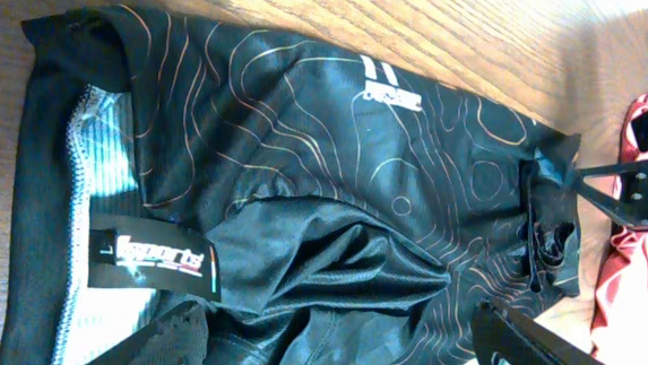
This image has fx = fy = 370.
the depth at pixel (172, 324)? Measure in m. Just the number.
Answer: 0.081
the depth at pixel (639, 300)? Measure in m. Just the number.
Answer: 0.633
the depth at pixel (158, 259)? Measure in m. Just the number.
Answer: 0.137
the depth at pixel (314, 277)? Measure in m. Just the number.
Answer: 0.190
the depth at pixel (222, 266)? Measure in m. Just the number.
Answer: 0.149
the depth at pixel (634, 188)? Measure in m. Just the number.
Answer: 0.346
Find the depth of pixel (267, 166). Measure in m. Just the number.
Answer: 0.167
